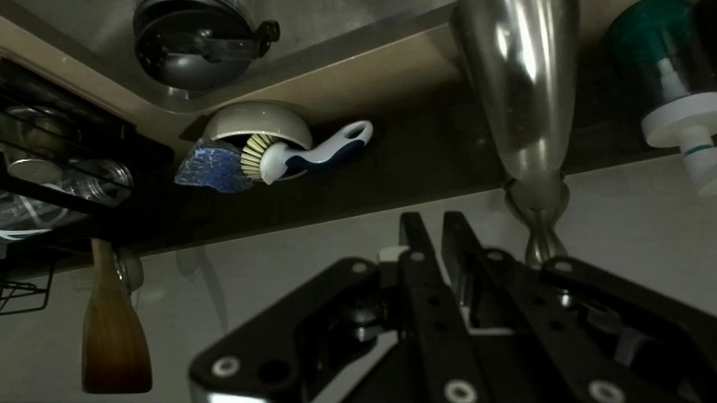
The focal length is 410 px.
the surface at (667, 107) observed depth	32.1 cm
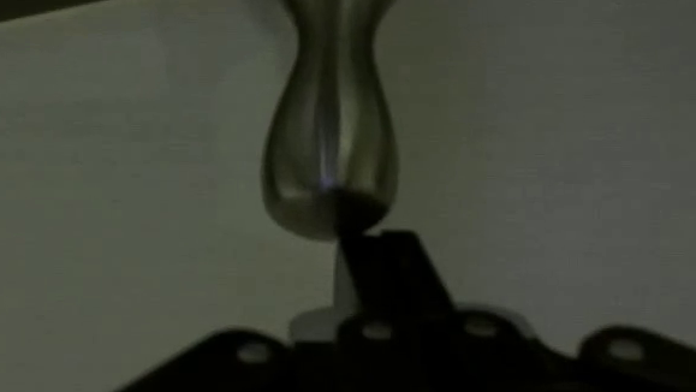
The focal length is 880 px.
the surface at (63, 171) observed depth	34.3 cm
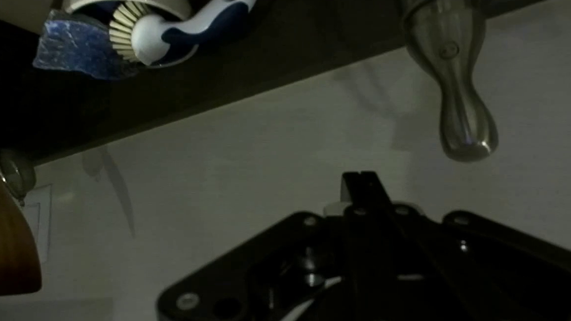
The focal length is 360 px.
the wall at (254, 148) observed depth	41.3 cm
